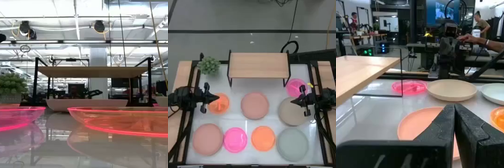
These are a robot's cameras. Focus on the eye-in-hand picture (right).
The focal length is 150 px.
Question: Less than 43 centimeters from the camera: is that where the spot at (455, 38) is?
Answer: No

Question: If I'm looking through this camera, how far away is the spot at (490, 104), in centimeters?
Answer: Approximately 51.3 centimeters

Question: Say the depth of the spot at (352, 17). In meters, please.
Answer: Approximately 4.175 meters

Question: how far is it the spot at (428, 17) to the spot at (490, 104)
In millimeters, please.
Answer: Approximately 710 millimeters

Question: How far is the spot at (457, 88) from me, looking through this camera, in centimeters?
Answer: Approximately 66.7 centimeters

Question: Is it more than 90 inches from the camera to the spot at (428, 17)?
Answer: No

